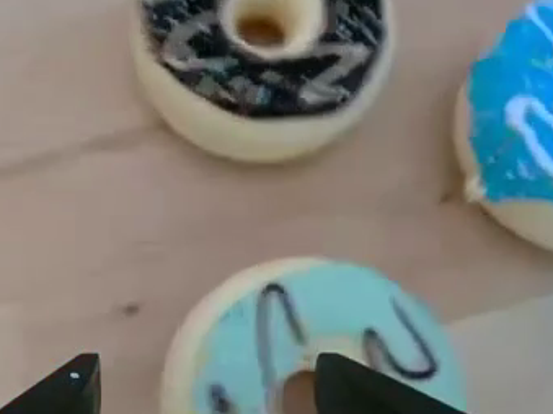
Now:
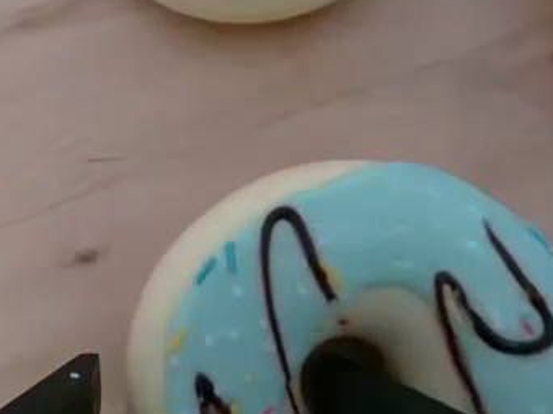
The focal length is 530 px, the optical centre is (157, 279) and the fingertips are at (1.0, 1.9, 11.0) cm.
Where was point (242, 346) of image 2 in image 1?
[244, 366]
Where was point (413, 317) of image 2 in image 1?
[352, 355]
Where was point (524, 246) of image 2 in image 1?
[418, 317]
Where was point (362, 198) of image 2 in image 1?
[322, 281]
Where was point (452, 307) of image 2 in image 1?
[374, 349]
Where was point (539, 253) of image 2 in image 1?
[427, 322]
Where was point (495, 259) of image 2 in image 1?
[400, 323]
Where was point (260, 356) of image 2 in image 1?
[256, 374]
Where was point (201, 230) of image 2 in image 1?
[222, 292]
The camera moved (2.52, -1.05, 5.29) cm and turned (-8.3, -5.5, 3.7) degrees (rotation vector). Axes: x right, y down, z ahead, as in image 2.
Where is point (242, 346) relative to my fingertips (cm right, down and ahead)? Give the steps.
In image 1: (244, 366)
Lens distortion: small
With the camera's turn undone = (244, 366) rotated by (8.3, 5.5, -3.7) degrees = (299, 282)
Disparity in y = 282 − 346 = -64 px
Pixels from centre = 282 − 279 = 3 px
Depth = (focal length × move down − pixels from centre × move ahead) / disparity = (530 × (-1.05) − 3 × 5.29) / (-64) = (-556.5 − 15.87) / (-64) = -572.37 / (-64) = 8.9 cm
Right of the camera = (x − centre x) × depth / focal length = (242 − 157) × 8.9 / 530 = 1.4 cm
Down from the camera = (y − centre y) × depth / focal length = (346 − 279) × 8.9 / 530 = 1.1 cm
Offset = (right, down, depth) − fingertips = (1.4, 1.1, 8.9) − (1.0, 1.9, 11.0) = (0.4, -0.8, -2.1) cm
Between the fingers? maybe
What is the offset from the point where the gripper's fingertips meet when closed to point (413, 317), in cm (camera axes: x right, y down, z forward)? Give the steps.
In image 1: (352, 355)
Lens distortion: small
With the camera's turn undone = (352, 355) rotated by (8.3, 5.5, -3.7) degrees = (412, 264)
Disparity in y = 264 − 317 = -53 px
Pixels from centre = 264 − 279 = -15 px
Depth = (focal length × move down − pixels from centre × move ahead) / disparity = (530 × (-1.05) − (-15) × 5.29) / (-53) = (-556.5 − (-79.35)) / (-53) = -477.15 / (-53) = 9.0 cm
Right of the camera = (x − centre x) × depth / focal length = (413 − 157) × 9.0 / 530 = 4.3 cm
Down from the camera = (y − centre y) × depth / focal length = (317 − 279) × 9.0 / 530 = 0.6 cm
Offset = (right, down, depth) − fingertips = (4.3, 0.6, 9.0) − (1.0, 1.9, 11.0) = (3.3, -1.3, -2.0) cm
Between the fingers? no
